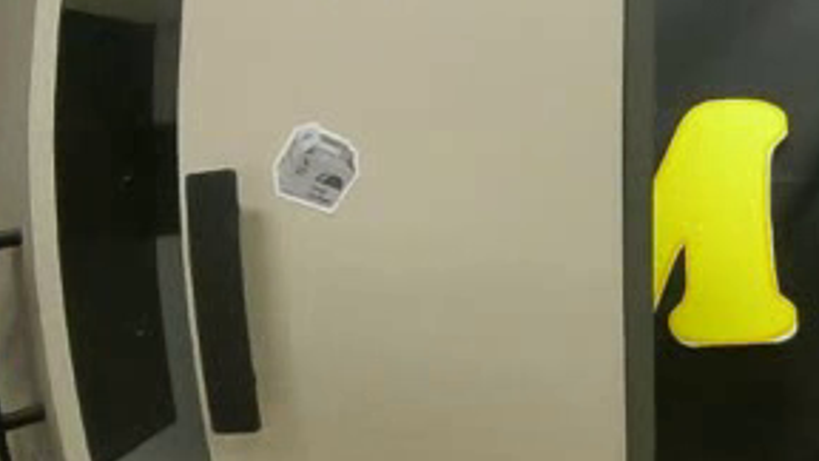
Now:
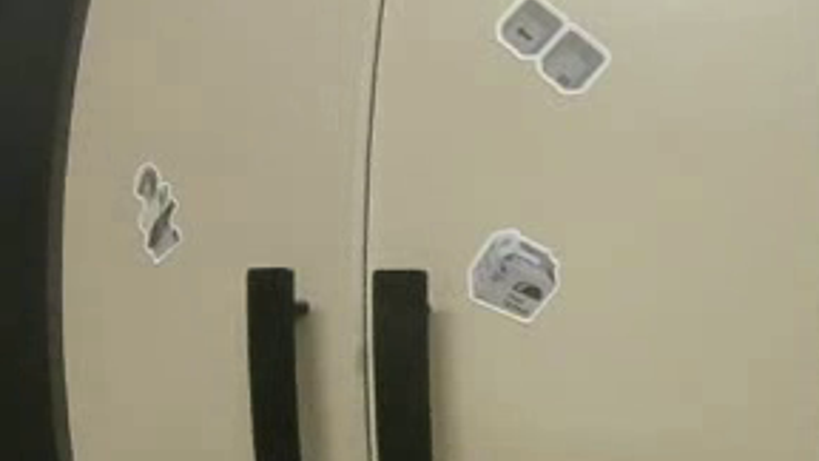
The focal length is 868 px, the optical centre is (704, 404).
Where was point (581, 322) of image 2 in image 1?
[381, 212]
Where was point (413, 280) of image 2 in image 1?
[224, 181]
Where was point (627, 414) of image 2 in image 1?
[427, 298]
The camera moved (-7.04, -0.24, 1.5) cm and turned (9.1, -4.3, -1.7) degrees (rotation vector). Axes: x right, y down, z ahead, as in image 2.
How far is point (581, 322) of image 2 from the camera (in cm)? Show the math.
In image 1: (381, 212)
Lens distortion: too large to triangulate
Depth ≈ 41.1 cm
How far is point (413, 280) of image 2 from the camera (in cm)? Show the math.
In image 1: (224, 181)
Lens distortion: too large to triangulate
Depth ≈ 39.4 cm
